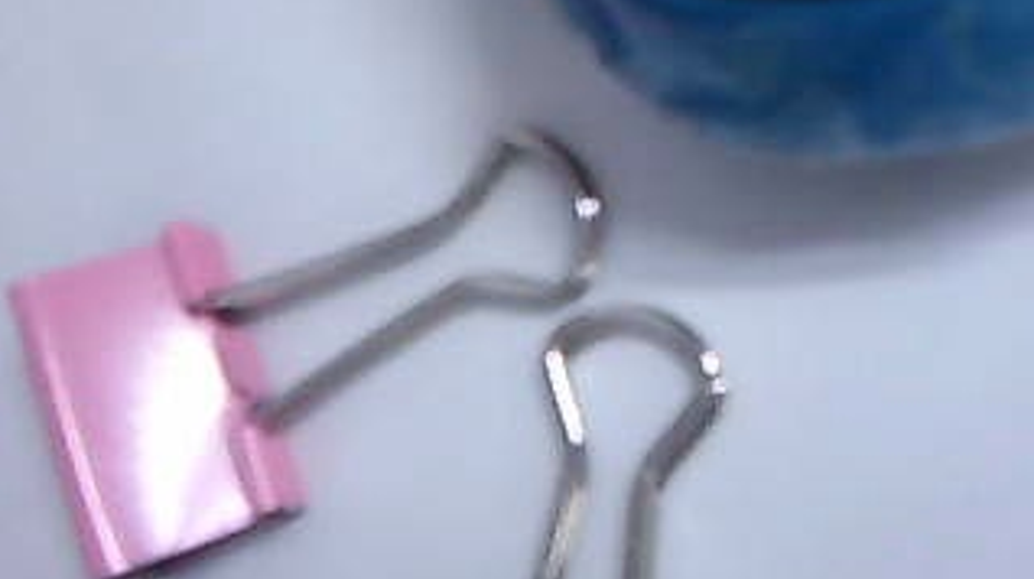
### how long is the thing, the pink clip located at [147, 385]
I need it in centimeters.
2.5 centimeters

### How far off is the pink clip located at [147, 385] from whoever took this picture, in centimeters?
12.0 centimeters

